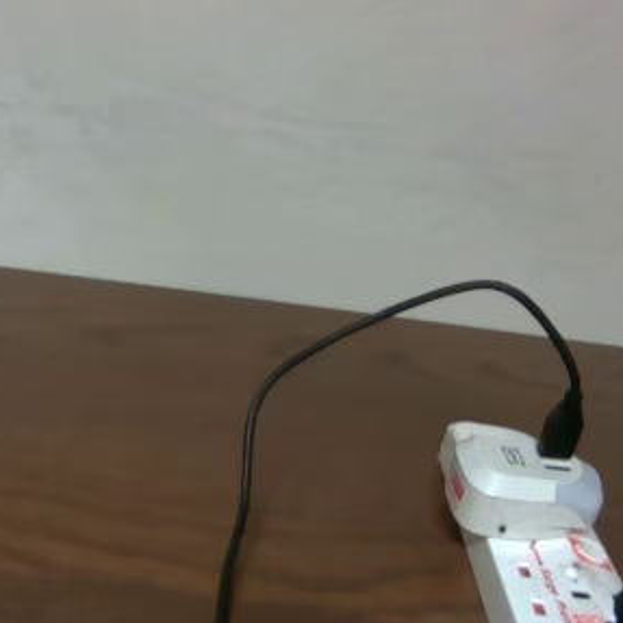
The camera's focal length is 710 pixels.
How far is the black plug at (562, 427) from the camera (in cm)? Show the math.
Actual size ≈ 3.6 cm
Edge pixels: (552, 457), (575, 389)
Size in pixels = √((575 - 552)² + (457 - 389)²) = 72 px
Distance = focal length × actual size / size in pixels = 710 × 3.6 / 72 = 35.5 cm
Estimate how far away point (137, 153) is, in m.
0.568
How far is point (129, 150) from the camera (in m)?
0.569
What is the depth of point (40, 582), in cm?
32.3
